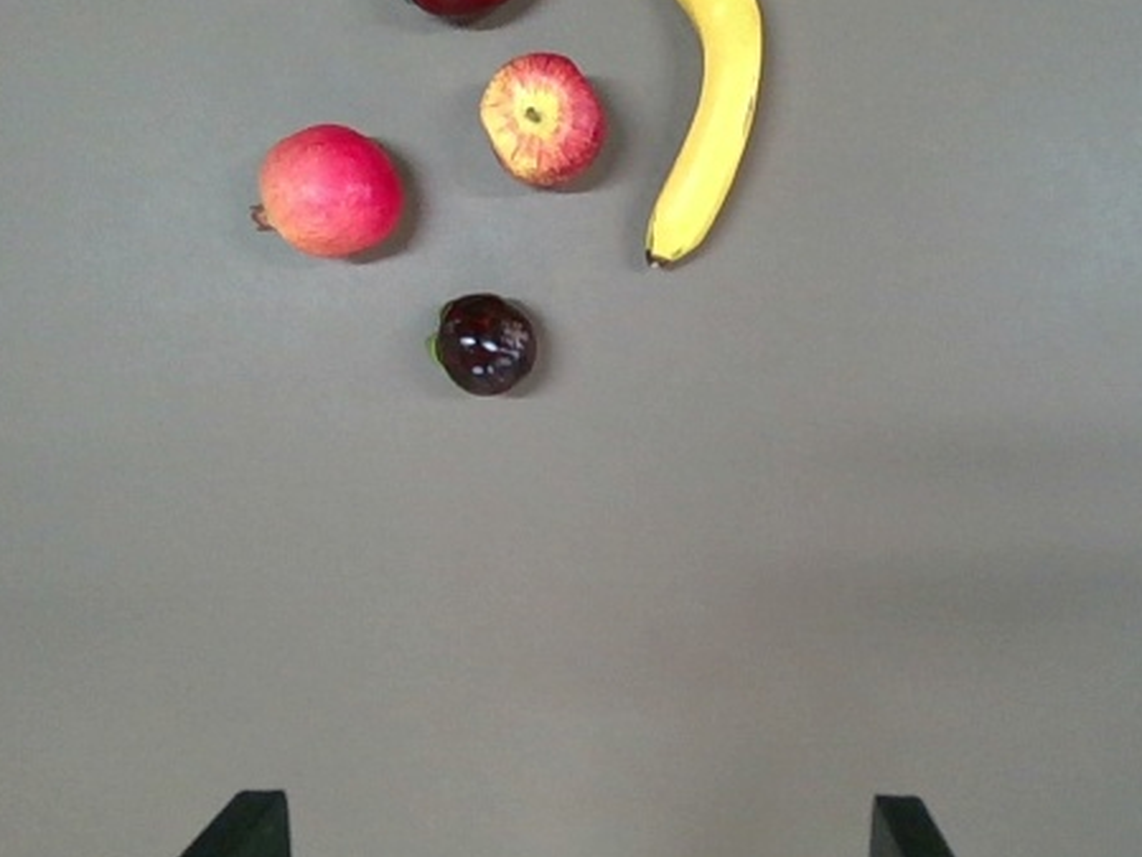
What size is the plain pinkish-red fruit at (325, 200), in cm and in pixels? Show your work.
Actual size ≈ 7.6 cm
Endpoints: (300, 251), (359, 132)
Size in the image = sqrt((359 - 300)^2 + (251 - 132)^2) = 133 px
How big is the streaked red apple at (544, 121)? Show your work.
Actual size ≈ 7.1 cm
Endpoints: (514, 61), (573, 179)
Size in the image = sqrt((573 - 514)^2 + (179 - 61)^2) = 132 px
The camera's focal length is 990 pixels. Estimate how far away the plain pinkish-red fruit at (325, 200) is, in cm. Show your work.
Distance = focal length * actual size / size in the image = 990 * 7.6 / 133 = 56.6 cm
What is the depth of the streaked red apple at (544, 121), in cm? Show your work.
Distance = focal length * actual size / size in the image = 990 * 7.1 / 132 = 53.2 cm
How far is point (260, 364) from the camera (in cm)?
63.8
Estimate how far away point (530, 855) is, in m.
0.686
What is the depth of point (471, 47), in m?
0.601
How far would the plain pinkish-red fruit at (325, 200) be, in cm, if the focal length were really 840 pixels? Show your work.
Distance = focal length * actual size / size in the image = 840 * 7.6 / 133 = 48.0 cm
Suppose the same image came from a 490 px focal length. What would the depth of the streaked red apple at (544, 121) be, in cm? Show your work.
Distance = focal length * actual size / size in the image = 490 * 7.1 / 132 = 26.4 cm
